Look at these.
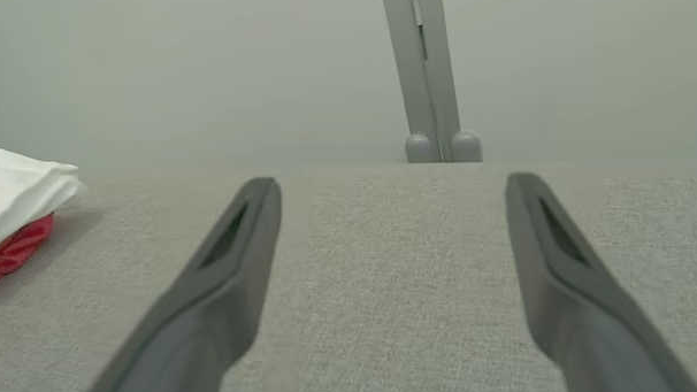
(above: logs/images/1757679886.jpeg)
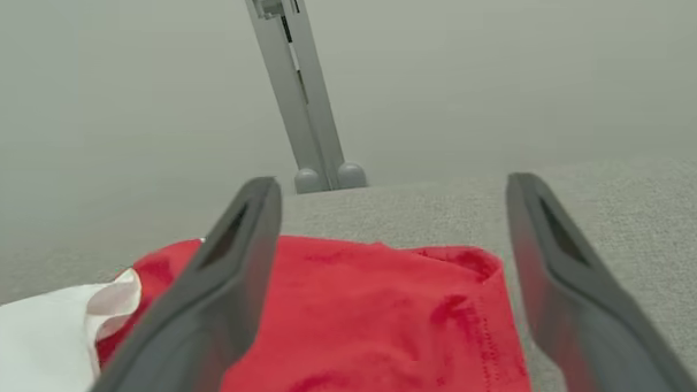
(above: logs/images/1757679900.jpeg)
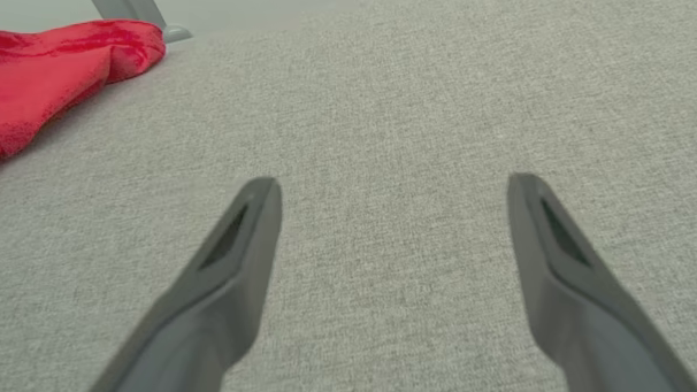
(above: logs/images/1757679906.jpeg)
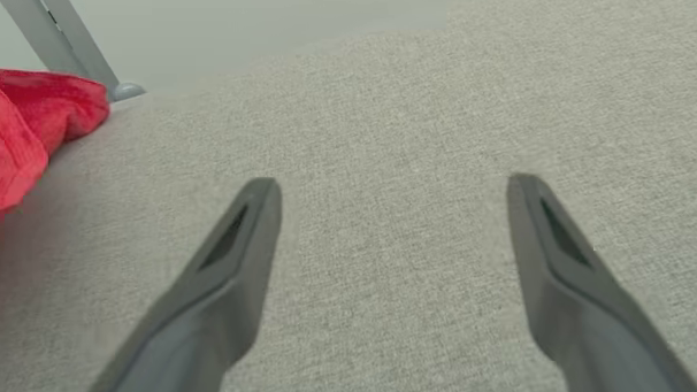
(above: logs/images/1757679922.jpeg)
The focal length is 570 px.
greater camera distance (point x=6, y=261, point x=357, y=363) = point x=6, y=261
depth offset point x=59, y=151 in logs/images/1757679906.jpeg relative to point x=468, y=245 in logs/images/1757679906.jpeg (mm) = 112
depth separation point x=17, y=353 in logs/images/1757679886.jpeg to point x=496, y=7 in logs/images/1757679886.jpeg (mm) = 312
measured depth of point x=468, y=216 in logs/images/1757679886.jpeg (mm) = 373
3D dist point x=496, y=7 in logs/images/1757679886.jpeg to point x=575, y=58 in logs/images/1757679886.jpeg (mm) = 115
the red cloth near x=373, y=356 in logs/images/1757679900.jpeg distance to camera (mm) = 262
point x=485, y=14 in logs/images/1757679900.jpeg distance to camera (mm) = 691
